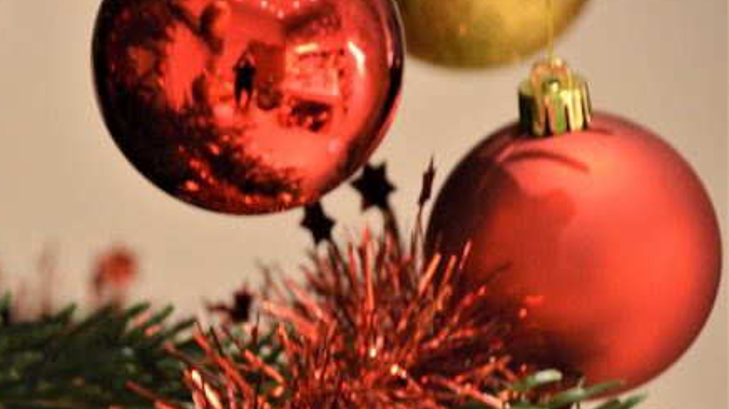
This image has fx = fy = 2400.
### Determine the physical width of the matte red bauble seen at (586,244).
approximately 5.7 centimeters

